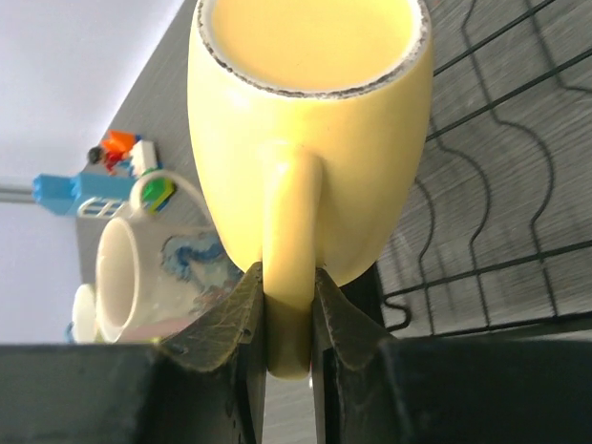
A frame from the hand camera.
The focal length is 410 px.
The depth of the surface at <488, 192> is 257 millimetres.
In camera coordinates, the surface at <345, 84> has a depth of 88 millimetres.
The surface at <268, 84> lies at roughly 87 millimetres from the camera.
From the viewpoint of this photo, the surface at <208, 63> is 92 millimetres away.
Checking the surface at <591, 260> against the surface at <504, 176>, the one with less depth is the surface at <591, 260>.
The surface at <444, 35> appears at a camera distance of 281 millimetres.
